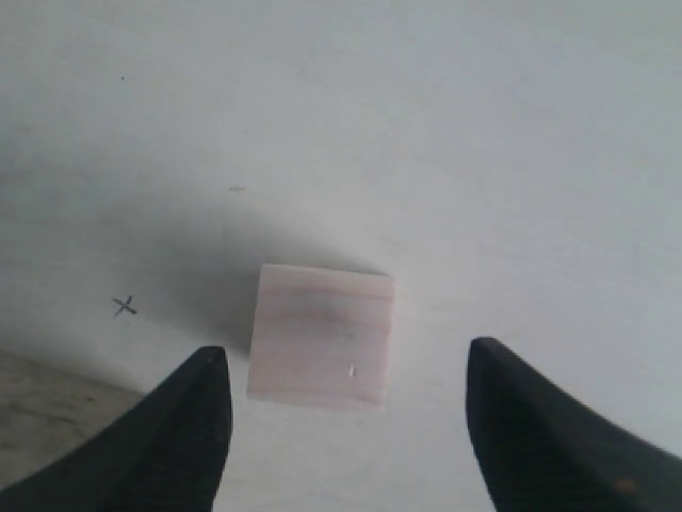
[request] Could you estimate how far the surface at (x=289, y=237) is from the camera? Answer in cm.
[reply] Approx. 19.5 cm
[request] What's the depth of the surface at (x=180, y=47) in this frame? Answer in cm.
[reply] Approx. 20.4 cm
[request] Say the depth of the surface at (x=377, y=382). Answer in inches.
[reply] Approx. 5.9 in
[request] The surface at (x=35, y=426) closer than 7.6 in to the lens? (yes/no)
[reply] Yes
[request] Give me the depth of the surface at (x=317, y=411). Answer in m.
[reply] Approx. 0.189 m
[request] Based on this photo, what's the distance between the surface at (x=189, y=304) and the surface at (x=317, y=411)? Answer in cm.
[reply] Approx. 6.1 cm
